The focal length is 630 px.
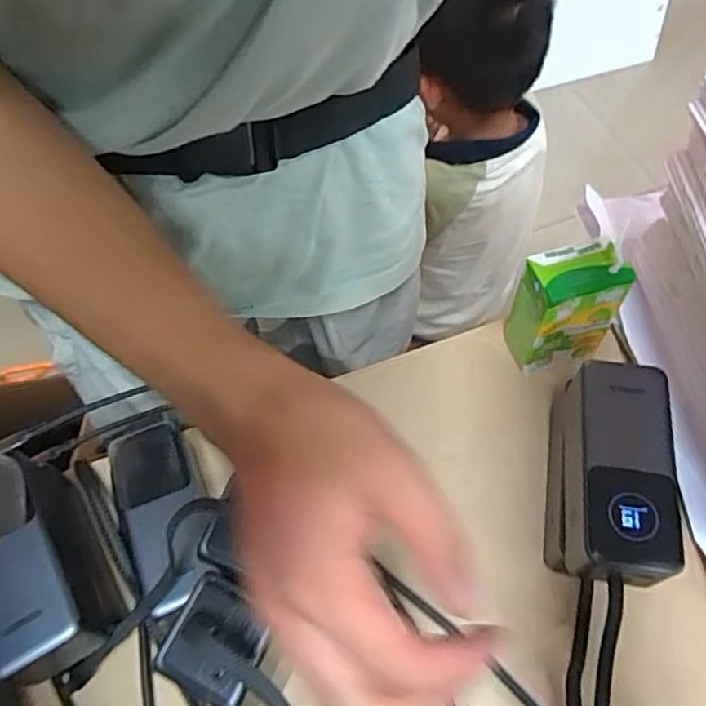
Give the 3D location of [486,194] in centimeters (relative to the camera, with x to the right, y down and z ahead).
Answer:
(18.4, -21.9, 87.4)

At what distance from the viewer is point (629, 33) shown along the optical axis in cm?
170.7

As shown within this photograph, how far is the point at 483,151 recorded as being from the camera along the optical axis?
85.6 cm

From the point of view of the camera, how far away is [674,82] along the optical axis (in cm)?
212.9

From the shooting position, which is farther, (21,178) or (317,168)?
(317,168)

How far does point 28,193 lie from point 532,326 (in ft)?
1.150

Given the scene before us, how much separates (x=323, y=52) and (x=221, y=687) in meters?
0.299

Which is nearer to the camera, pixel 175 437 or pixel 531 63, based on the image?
pixel 175 437

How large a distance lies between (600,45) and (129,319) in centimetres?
186.0

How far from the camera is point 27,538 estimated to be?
1.210ft

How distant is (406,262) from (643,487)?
0.237m

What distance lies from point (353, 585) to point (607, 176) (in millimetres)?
1760

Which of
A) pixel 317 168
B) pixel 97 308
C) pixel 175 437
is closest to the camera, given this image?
pixel 97 308

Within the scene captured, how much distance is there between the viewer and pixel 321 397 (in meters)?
0.249

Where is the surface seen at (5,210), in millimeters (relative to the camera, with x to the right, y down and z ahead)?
(-146, -60, 262)

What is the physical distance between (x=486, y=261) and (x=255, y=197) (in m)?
0.651

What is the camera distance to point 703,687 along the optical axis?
406mm

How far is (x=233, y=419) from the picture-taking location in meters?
0.253

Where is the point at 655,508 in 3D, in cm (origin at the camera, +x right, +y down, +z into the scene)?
(17.3, 8.9, 36.6)

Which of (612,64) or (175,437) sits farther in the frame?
(612,64)

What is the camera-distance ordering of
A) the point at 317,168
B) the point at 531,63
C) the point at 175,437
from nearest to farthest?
the point at 317,168 < the point at 175,437 < the point at 531,63

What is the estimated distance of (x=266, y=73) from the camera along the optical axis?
0.907 ft

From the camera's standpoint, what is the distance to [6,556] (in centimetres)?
36.0
